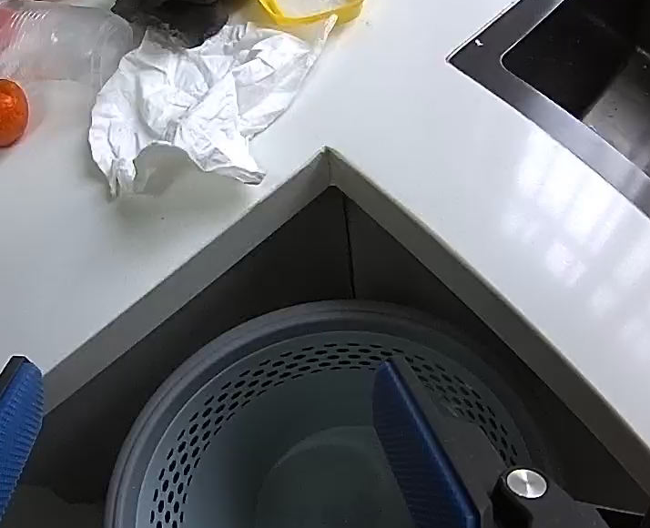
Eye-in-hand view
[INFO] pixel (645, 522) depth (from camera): 8 centimetres
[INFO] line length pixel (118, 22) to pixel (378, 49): 19 centimetres
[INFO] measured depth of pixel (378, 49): 33 centimetres
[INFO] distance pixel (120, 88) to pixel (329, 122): 14 centimetres
